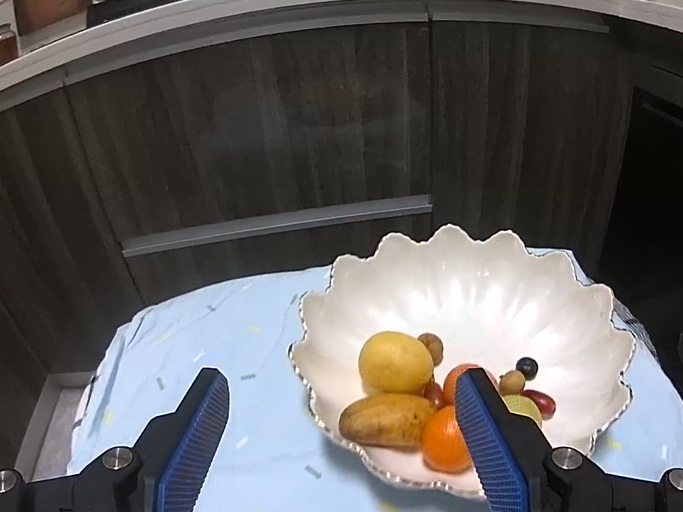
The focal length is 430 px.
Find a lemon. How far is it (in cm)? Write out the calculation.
Location: (394, 362)
Edges: (358, 361), (432, 361)
Size in the image = 432 - 358 = 74 px
Physical size ≈ 5.8 cm
Depth = focal length * physical size / size in the image = 430 * 5.8 / 74 = 33.7 cm
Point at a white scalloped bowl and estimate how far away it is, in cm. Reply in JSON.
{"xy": [498, 302], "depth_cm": 41.2}
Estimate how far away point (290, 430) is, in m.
0.336
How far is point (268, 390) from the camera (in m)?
0.372
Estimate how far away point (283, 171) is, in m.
0.685
